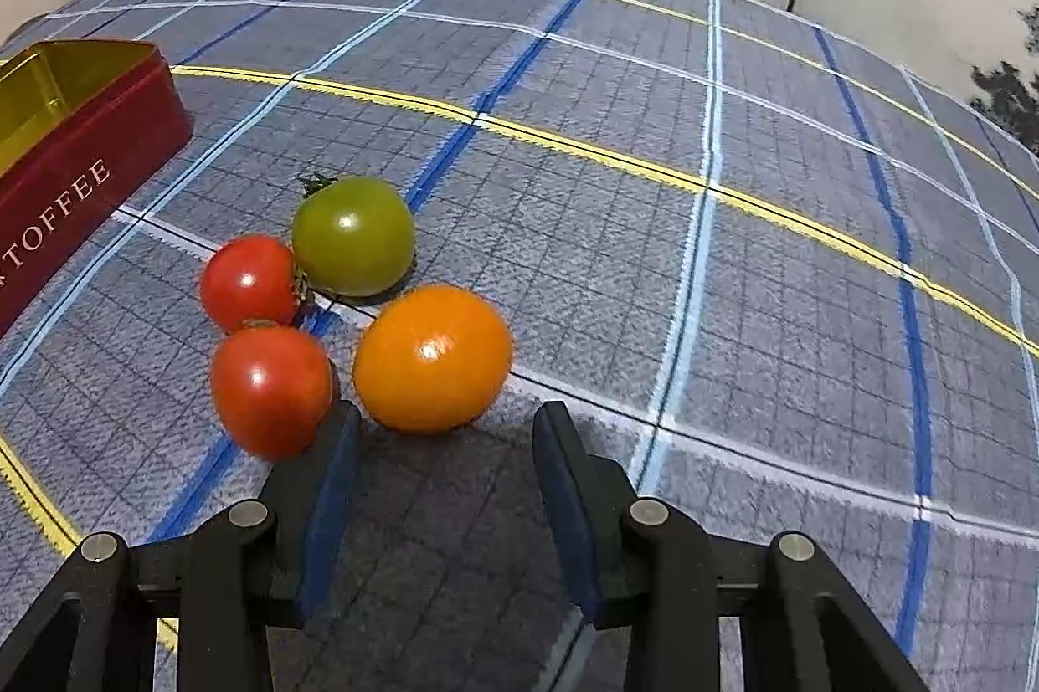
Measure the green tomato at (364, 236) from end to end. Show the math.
Real size ≈ 3.5 cm
Endpoints: (291, 236), (414, 236)
Apparent size = 414 − 291 = 123 px
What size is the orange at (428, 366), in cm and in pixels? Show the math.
Real size ≈ 3.8 cm
Endpoints: (380, 423), (484, 301)
Apparent size = √((484 − 380)² + (423 − 301)²) = 160 px
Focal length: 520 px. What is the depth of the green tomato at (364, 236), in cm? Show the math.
Depth = focal length × real size / apparent size = 520 × 3.5 / 123 = 14.8 cm
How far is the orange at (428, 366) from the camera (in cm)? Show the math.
Depth = focal length × real size / apparent size = 520 × 3.8 / 160 = 12.3 cm
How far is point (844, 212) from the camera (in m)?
0.183
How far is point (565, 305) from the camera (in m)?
0.157
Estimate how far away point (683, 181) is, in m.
0.194
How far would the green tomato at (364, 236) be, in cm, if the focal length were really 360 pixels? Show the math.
Depth = focal length × real size / apparent size = 360 × 3.5 / 123 = 10.2 cm
